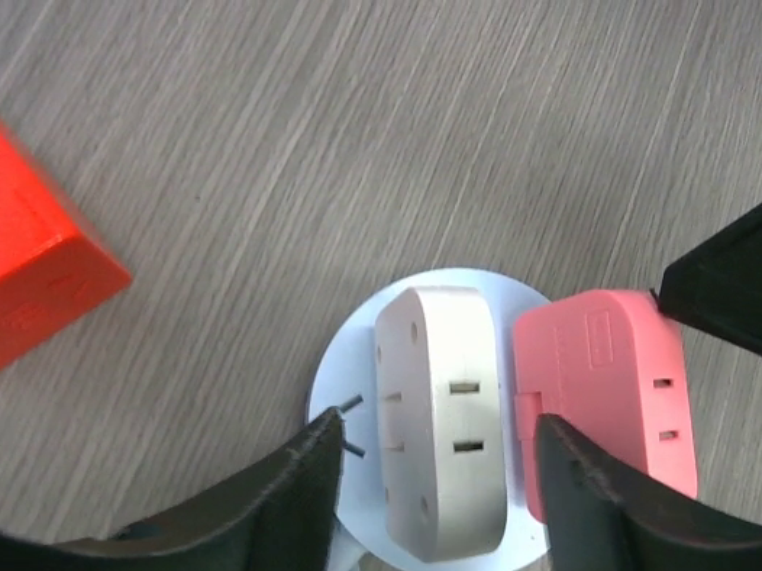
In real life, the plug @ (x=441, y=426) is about 6cm long.
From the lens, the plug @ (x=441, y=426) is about 13cm away.
